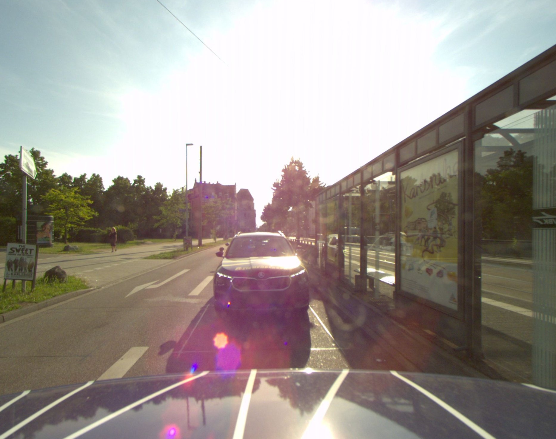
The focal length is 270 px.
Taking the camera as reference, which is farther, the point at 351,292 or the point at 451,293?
the point at 351,292

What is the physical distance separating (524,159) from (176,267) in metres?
12.4

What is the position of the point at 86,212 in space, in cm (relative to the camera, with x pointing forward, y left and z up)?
(2689, 2022, 69)

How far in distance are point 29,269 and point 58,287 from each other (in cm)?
140

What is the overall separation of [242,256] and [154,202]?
55.7 meters

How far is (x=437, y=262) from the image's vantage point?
3264 mm

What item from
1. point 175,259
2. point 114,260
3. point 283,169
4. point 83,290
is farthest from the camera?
point 283,169

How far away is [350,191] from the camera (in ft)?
20.4

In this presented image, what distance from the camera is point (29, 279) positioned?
5.87 m

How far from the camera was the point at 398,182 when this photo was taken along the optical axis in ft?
13.6

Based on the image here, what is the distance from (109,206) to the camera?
45.4m

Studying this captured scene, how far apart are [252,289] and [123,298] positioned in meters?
4.55

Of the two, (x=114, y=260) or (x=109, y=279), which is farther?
(x=114, y=260)

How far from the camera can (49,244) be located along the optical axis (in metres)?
20.2

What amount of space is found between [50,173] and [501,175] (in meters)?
49.7

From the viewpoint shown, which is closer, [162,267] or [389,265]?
[162,267]

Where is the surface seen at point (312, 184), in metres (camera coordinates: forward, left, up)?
(17.09, -1.99, 2.11)

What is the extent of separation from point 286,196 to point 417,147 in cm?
1333

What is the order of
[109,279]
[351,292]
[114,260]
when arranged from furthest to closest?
1. [114,260]
2. [109,279]
3. [351,292]

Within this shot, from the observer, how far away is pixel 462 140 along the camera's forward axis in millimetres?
2954

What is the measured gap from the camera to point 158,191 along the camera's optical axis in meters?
58.7

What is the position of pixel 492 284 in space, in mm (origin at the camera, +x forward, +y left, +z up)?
(9642, -7086, -2195)

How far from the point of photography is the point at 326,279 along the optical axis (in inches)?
323
